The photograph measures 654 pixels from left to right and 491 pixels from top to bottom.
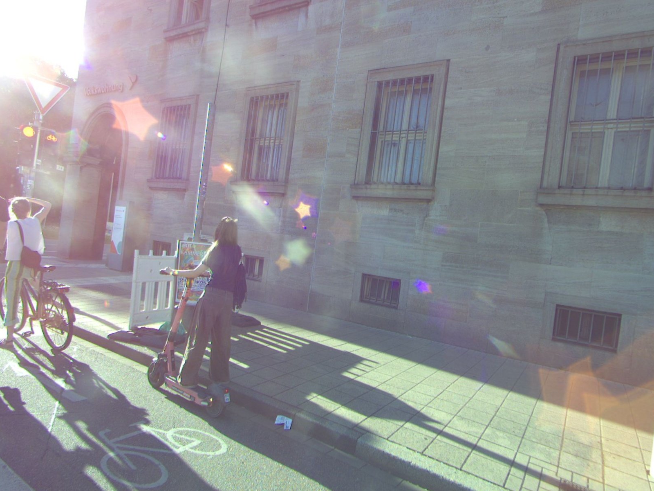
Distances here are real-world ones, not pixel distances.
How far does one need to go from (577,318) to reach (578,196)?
1.75 meters

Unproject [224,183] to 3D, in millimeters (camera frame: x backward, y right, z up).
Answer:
(-10062, -2499, 1452)

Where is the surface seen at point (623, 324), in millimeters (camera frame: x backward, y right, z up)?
(-5419, 4139, -1058)

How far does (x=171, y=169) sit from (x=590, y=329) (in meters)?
10.6

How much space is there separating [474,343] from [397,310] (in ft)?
4.79

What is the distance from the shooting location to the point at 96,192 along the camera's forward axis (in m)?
14.5

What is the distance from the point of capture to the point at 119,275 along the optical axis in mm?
11213

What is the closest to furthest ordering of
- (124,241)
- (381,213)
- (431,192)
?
(431,192) < (381,213) < (124,241)

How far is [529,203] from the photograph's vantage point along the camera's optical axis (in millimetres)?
6199

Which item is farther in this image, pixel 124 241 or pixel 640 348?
pixel 124 241

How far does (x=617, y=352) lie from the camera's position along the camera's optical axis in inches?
218

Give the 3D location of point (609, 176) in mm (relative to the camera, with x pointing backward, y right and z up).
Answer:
(-5866, 4223, 985)

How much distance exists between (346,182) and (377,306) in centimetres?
245

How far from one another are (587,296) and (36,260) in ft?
23.7

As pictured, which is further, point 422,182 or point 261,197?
point 261,197

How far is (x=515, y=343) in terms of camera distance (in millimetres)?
6124

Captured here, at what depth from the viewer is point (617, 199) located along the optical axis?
5.49m

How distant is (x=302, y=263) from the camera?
28.0ft

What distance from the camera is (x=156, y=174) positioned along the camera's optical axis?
11.6m

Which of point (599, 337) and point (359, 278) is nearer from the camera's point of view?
point (599, 337)

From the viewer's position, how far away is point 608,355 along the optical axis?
546cm

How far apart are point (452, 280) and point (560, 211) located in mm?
1932

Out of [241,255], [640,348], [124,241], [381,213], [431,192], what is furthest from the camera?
[124,241]
